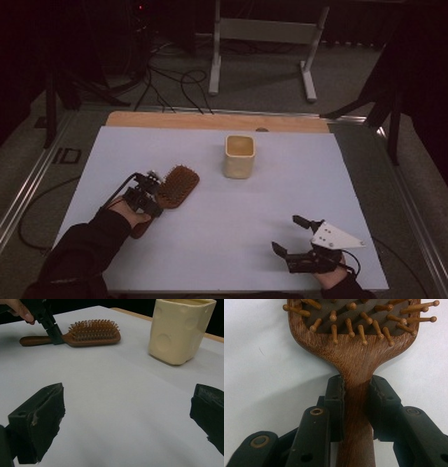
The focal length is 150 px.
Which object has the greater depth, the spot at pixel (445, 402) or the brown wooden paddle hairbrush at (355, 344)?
spot at pixel (445, 402)

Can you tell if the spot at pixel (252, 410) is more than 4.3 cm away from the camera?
yep

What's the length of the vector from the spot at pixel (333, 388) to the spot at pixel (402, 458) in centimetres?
4

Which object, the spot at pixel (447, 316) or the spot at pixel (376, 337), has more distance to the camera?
spot at pixel (447, 316)

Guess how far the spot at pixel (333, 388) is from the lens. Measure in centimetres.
8

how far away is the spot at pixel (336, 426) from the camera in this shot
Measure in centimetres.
7

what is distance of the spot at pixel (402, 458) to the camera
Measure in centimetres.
7

